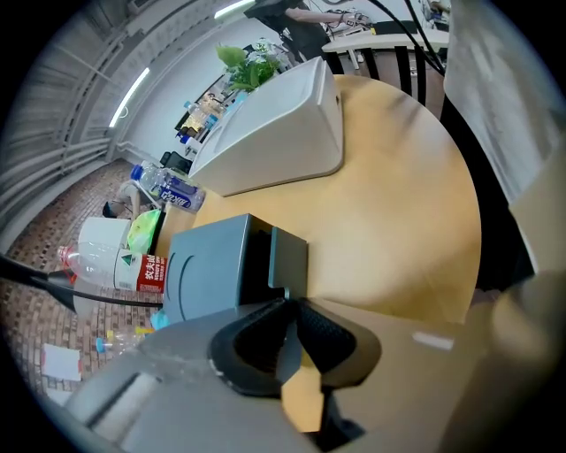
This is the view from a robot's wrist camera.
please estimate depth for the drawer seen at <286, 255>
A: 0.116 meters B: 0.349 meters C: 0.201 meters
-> A
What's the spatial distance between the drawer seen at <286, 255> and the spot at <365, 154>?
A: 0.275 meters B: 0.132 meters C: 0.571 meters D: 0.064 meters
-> B
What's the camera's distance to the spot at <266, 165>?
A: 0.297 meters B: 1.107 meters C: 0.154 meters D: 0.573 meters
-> C
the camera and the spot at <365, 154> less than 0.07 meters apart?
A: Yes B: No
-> B
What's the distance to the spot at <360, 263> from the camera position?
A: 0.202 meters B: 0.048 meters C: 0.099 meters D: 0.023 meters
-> C
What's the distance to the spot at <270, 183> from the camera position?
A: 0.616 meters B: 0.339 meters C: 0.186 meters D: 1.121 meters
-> C
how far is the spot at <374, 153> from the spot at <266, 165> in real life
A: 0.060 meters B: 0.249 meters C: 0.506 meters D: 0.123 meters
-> D
